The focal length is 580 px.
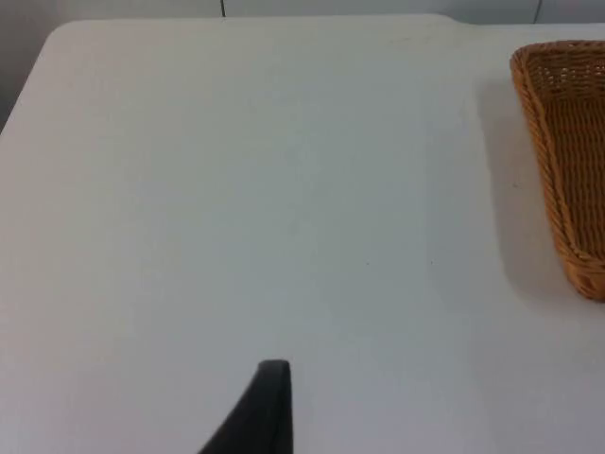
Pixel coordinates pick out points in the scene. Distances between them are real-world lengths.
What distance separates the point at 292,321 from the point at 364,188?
162 mm

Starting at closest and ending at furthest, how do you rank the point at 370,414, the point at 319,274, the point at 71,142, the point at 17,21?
the point at 370,414, the point at 319,274, the point at 71,142, the point at 17,21

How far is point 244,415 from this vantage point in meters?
0.13

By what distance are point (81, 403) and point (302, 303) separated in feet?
0.57

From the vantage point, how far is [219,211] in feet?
1.74

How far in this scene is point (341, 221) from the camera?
521 millimetres

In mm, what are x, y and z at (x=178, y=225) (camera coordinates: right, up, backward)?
(-114, 11, -518)

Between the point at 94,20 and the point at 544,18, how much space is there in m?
0.58

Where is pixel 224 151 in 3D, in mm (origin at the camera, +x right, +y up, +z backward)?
(-82, 86, -584)

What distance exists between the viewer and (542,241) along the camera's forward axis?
0.51 meters

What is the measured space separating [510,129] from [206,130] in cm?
31.6

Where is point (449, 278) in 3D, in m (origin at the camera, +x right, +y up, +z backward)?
(0.119, -0.034, -0.481)

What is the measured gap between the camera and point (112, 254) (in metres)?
0.50

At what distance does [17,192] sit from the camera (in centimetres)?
54.5

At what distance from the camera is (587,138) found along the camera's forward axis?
57.9 cm

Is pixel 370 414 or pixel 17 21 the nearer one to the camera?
pixel 370 414

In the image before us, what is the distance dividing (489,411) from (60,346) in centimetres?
31.5

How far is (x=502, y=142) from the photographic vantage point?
593 millimetres

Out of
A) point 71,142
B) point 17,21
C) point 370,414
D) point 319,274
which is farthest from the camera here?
point 17,21

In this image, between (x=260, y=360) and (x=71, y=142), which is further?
(x=71, y=142)

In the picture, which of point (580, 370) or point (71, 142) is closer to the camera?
point (580, 370)

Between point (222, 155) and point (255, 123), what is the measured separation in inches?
2.35

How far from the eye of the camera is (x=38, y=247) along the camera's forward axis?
50.1cm
